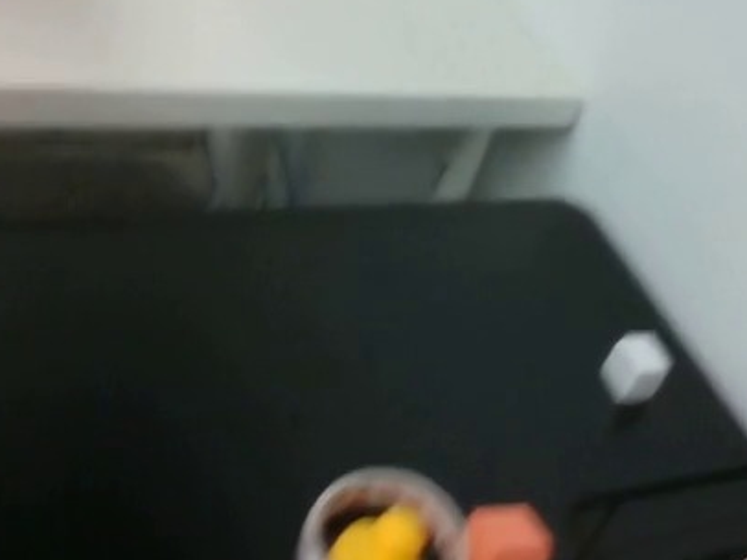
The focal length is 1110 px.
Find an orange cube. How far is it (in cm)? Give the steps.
Position in the image: (512, 542)
Edges: (470, 555), (551, 555)
Size in pixels = 551 - 470 = 81 px
Physical size: about 4.6 cm
Distance = focal length * physical size / size in pixels = 1110 * 4.6 / 81 = 63.0 cm
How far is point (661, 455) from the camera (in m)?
0.757
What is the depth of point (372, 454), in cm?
68.0
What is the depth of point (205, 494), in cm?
62.2
